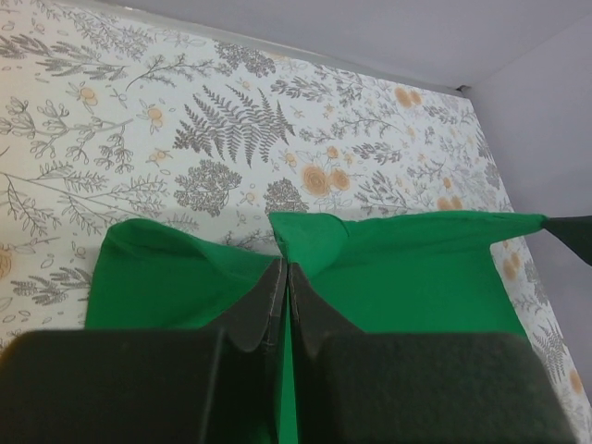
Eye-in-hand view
**Question:** point (203, 203) vs point (485, 115), which is further away
Use a full sentence.
**Answer:** Depth comparison of point (203, 203) and point (485, 115): the farther is point (485, 115).

**Question:** Give me the range from the camera to point (586, 246). Use a full sentence.
**Answer:** The depth of point (586, 246) is 48.9 cm.

**Question:** From this vantage point, how far off is point (289, 289)? Use a full sentence.
**Answer:** In this image, the depth of point (289, 289) is roughly 11.1 cm.

**Question:** what is distance of point (498, 292) to the camera
Use a full sentence.
**Answer:** The camera depth at point (498, 292) is 57.0 cm.

